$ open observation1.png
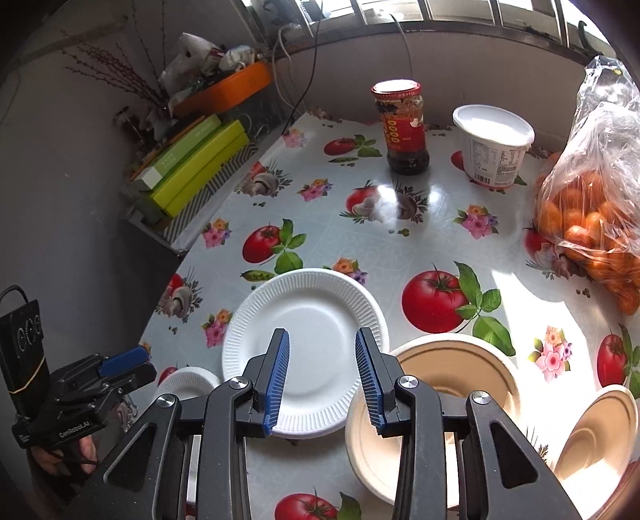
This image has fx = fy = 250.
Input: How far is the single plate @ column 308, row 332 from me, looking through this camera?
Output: 25.0 centimeters.
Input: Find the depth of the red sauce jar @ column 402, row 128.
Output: 26.7 centimeters.
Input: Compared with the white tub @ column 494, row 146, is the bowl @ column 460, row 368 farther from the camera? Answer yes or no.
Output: No.
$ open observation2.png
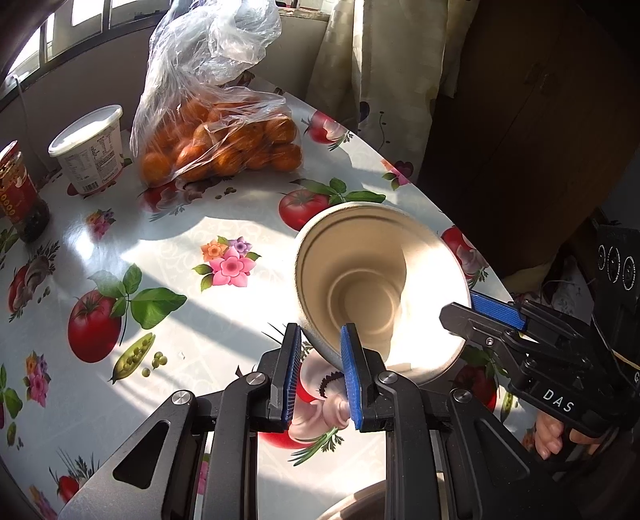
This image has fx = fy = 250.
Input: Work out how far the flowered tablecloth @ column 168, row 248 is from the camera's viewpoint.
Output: 19.8 centimeters.
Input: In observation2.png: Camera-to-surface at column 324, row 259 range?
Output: 17.7 centimeters.
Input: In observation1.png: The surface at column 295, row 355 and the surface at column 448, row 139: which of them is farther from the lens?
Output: The surface at column 448, row 139.
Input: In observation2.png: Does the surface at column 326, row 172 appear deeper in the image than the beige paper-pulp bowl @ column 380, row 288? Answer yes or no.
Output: Yes.
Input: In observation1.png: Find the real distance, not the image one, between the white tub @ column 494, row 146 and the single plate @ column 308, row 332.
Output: 30.8 centimeters.
